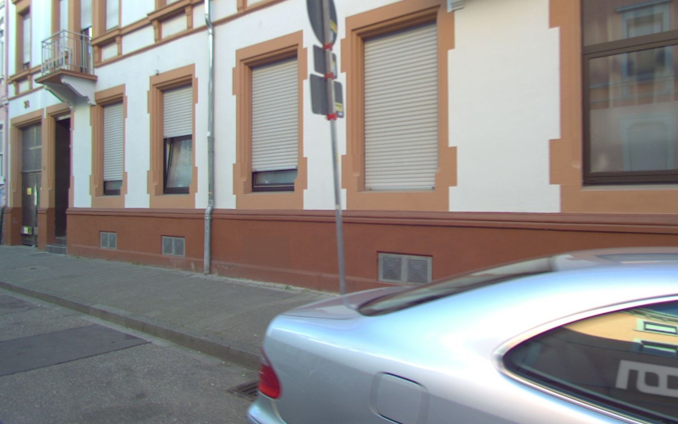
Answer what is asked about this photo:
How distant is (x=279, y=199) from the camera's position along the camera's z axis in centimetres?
725

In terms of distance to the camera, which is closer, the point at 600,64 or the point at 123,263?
the point at 600,64

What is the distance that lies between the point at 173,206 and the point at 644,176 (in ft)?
25.7

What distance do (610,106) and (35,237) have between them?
49.9 ft

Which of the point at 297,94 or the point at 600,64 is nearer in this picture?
the point at 600,64

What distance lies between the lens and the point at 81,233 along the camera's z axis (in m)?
11.1

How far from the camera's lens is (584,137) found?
4.80 meters

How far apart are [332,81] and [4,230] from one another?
1506cm

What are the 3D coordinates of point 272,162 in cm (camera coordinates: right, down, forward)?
(-116, -84, 764)

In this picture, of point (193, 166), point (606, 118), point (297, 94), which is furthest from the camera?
point (193, 166)

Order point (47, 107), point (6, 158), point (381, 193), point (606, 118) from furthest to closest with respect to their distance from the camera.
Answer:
1. point (6, 158)
2. point (47, 107)
3. point (381, 193)
4. point (606, 118)

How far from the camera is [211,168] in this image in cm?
813

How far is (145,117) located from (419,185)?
21.5 feet

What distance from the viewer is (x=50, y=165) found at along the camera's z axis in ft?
40.7

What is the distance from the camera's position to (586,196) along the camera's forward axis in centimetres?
474

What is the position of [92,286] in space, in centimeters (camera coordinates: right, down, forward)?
(-613, 179, 1096)

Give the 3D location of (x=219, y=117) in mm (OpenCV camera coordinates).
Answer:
(-2220, -1696, 8078)

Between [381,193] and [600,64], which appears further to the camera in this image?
[381,193]

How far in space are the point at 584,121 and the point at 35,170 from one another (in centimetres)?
1471

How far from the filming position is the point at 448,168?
559 centimetres

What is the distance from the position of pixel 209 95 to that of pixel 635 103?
657 centimetres

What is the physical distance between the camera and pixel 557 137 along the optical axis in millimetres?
4879

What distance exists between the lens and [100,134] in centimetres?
1091
